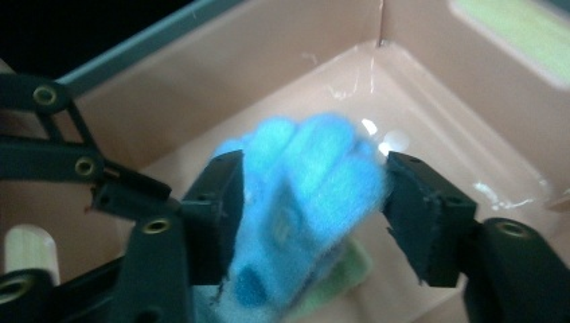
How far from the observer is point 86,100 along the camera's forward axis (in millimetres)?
164

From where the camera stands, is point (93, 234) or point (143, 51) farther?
point (93, 234)

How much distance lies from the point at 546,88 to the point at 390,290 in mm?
126

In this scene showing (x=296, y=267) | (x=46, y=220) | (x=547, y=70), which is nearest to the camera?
(x=296, y=267)

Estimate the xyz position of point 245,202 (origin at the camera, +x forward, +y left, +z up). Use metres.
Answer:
(0.109, 0.015, -0.015)

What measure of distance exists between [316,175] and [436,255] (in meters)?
0.045

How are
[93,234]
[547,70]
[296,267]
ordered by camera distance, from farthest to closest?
[93,234]
[547,70]
[296,267]

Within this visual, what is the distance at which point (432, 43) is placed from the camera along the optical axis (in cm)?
18.8

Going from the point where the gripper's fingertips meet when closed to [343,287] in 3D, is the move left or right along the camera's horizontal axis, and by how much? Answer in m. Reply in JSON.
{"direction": "right", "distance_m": 0.019}

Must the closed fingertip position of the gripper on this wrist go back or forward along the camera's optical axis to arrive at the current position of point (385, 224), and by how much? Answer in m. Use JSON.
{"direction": "forward", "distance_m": 0.061}

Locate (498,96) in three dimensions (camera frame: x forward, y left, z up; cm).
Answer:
(16.4, -12.1, 3.7)

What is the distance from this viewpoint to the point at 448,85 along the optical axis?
194 mm

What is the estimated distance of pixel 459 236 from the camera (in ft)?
0.235

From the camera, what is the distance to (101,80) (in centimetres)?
16.1

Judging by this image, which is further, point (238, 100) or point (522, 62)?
point (238, 100)

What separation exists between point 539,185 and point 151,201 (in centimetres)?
19.8

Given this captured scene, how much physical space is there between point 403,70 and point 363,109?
0.139 feet

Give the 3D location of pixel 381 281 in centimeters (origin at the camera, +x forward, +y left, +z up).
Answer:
(16.0, -5.3, -6.7)

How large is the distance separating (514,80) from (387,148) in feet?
0.242

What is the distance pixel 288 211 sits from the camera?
0.353ft

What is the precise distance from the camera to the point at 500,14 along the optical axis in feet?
0.712

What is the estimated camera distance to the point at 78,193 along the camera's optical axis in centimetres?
18.9

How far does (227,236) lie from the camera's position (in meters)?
0.078

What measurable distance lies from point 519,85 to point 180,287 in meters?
0.181

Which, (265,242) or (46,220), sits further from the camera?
(46,220)

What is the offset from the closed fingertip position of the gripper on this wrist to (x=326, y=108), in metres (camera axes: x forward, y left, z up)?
(0.099, -0.021, 0.045)

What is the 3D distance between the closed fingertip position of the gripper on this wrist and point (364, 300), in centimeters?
9.0
